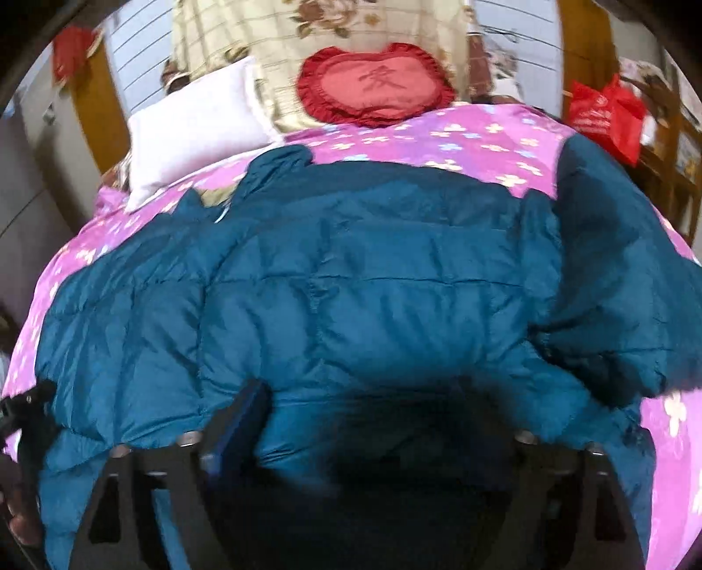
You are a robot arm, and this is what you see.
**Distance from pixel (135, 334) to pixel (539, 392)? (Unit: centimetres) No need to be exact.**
21 centimetres

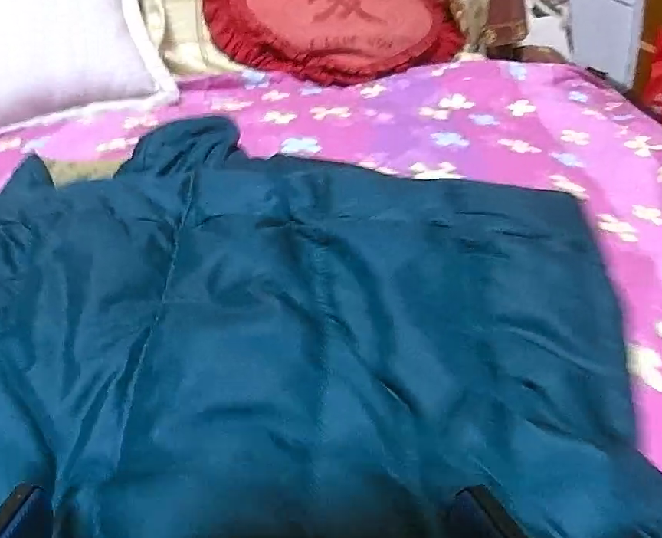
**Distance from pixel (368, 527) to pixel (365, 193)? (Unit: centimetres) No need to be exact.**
13 centimetres

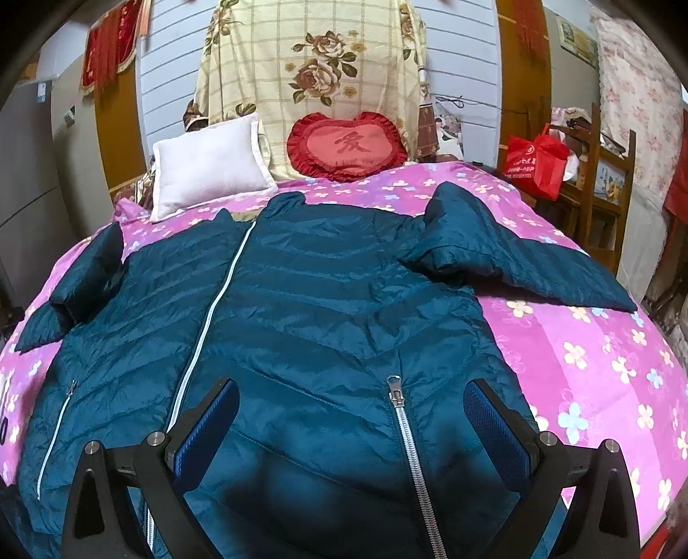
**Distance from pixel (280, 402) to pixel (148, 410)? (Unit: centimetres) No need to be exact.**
12 centimetres

